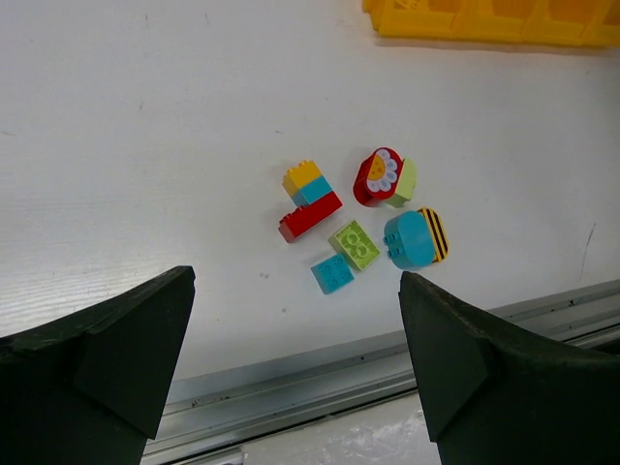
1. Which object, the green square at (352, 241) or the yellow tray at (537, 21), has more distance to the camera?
The yellow tray is further away.
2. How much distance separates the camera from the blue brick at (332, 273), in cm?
Depth: 39.0 cm.
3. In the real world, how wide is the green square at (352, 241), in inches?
Around 1.9 in, I'd say.
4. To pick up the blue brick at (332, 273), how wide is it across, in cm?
3.6 cm, roughly.
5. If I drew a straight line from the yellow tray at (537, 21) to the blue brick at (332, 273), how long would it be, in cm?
Looks like 47.0 cm.
